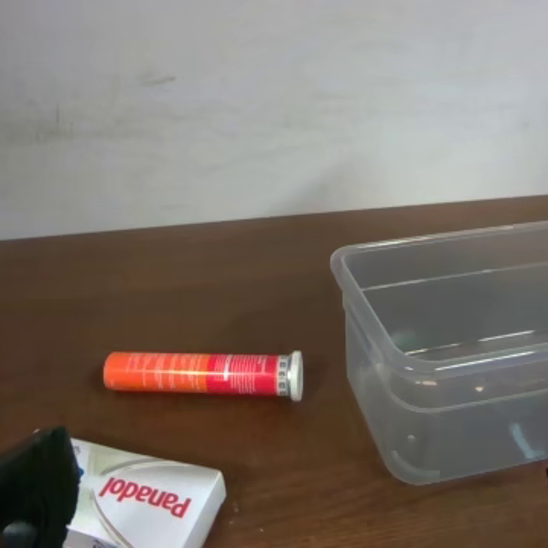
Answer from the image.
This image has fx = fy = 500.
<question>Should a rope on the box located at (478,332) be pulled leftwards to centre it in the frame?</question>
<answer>yes</answer>
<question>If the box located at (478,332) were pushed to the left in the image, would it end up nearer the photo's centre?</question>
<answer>yes</answer>
